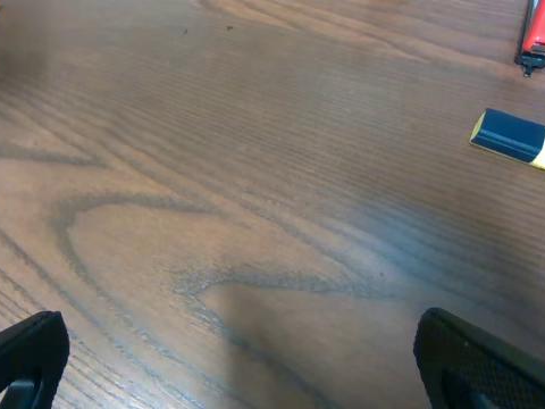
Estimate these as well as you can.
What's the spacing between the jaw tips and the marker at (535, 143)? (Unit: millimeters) 214 millimeters
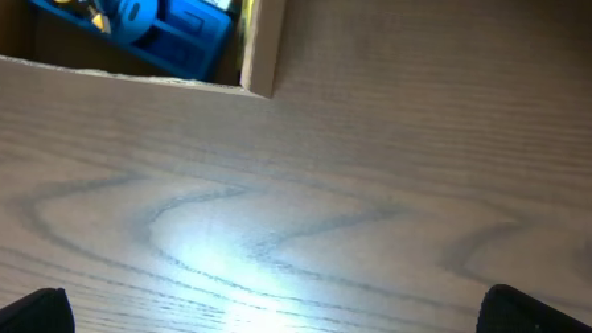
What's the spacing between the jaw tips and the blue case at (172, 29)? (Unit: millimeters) 240 millimeters
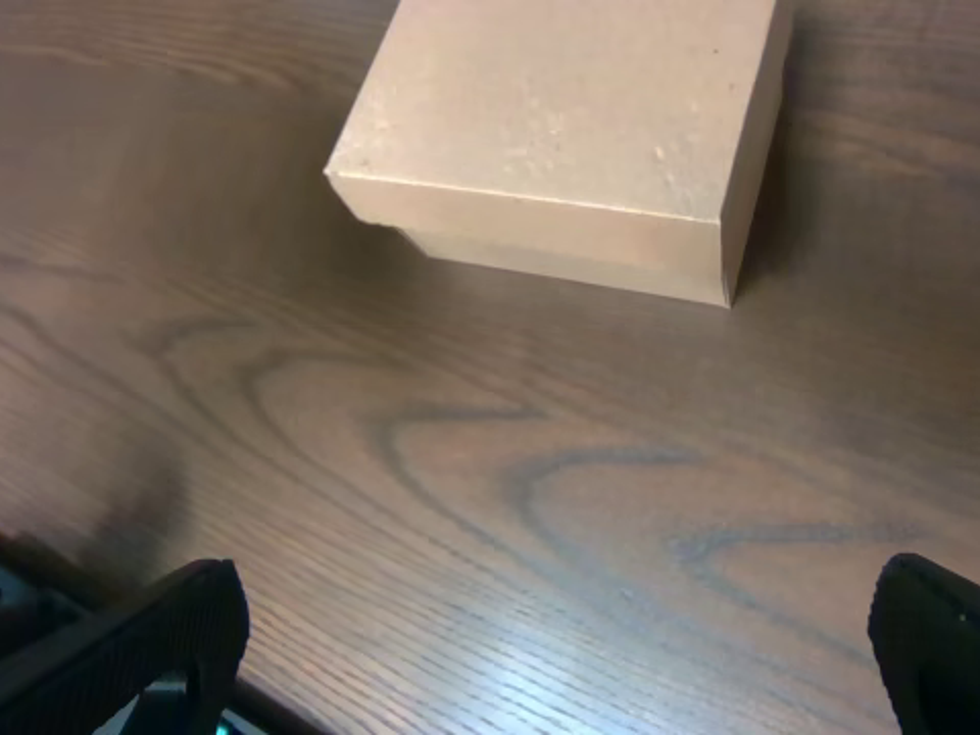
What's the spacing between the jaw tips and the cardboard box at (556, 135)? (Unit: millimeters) 240 millimeters
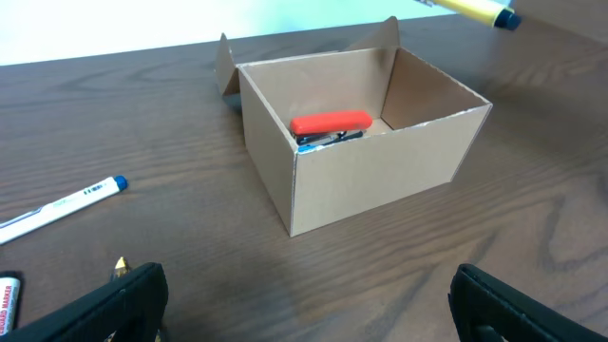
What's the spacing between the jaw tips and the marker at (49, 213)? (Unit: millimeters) 275 millimeters
